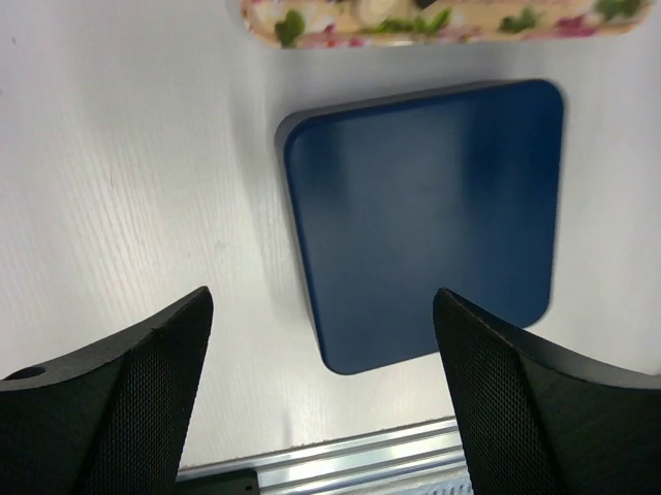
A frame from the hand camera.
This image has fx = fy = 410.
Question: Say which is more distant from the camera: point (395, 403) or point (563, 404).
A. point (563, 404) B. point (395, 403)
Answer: B

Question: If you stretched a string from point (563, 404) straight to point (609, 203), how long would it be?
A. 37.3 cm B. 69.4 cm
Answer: A

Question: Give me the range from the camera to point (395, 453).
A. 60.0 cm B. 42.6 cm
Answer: B

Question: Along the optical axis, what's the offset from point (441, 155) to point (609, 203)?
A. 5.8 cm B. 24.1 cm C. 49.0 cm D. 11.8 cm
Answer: D

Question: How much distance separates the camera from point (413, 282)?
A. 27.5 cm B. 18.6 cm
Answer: A

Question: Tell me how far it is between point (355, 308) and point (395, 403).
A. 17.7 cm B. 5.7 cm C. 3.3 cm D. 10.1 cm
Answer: A

